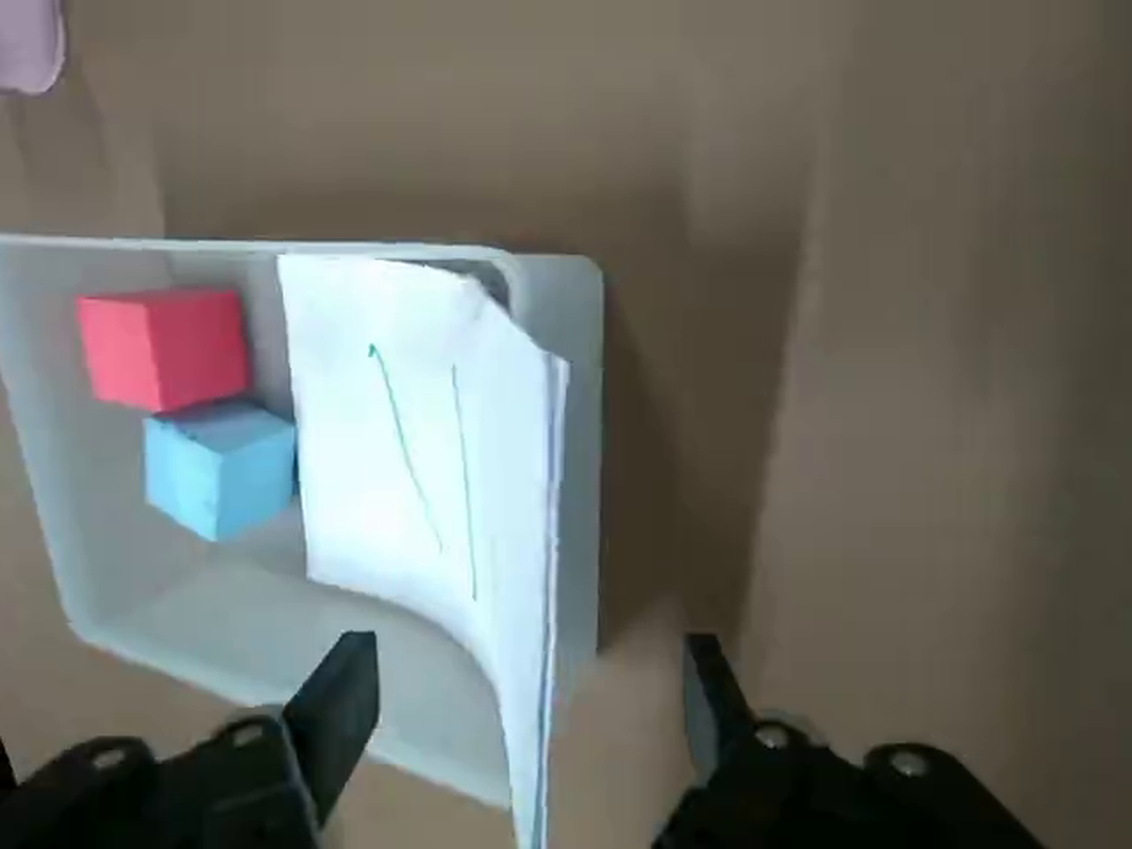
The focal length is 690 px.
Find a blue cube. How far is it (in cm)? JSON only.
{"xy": [221, 458], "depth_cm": 38.0}
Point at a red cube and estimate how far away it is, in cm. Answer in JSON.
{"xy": [167, 349], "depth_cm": 38.1}
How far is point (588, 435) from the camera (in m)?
0.32
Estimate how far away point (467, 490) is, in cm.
38.6
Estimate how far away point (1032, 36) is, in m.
0.23
